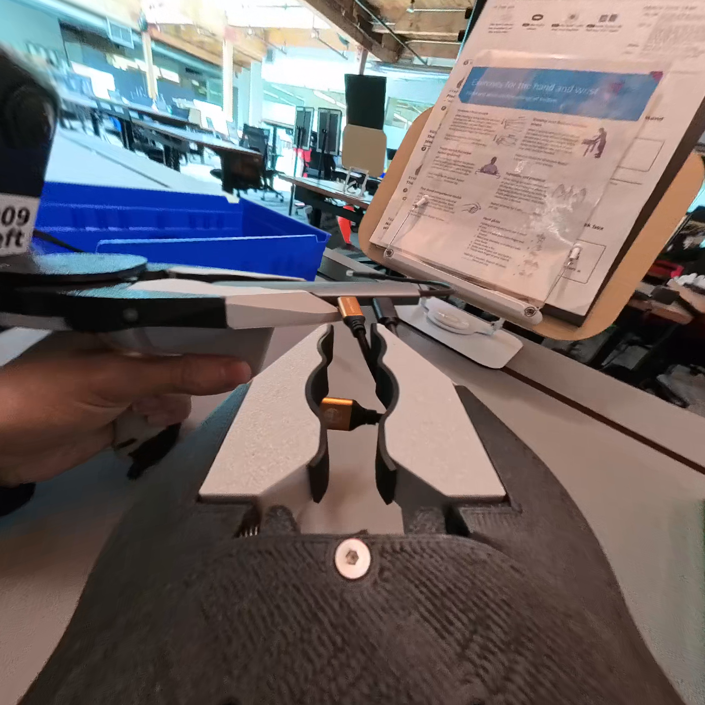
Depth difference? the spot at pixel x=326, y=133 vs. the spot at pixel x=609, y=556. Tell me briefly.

Just about 91.7 in.

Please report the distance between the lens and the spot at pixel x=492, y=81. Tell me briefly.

Close to 15.4 in.

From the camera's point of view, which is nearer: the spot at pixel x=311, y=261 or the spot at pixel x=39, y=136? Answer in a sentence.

It's the spot at pixel x=39, y=136.

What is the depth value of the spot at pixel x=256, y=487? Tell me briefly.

Depth: 2.5 in.

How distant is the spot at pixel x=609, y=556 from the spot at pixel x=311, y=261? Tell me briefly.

About 17.0 in.

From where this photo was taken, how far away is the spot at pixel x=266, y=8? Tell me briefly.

Around 194.6 in.

